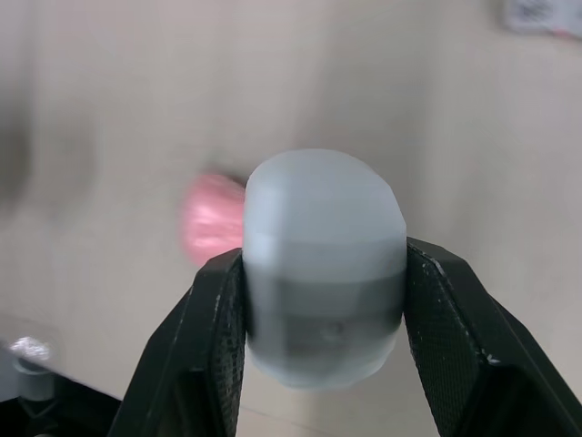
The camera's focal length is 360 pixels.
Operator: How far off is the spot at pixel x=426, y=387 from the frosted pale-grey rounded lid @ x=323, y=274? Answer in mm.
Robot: approximately 33 millimetres
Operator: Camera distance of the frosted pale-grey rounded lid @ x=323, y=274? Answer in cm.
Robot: approximately 7.7 centimetres
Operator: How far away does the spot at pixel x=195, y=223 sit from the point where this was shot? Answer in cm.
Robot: approximately 16.7 centimetres
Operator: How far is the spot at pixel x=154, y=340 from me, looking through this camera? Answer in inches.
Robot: approximately 2.5 inches
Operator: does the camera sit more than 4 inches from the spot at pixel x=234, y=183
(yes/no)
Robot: yes
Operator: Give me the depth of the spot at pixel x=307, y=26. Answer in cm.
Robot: approximately 15.9 centimetres
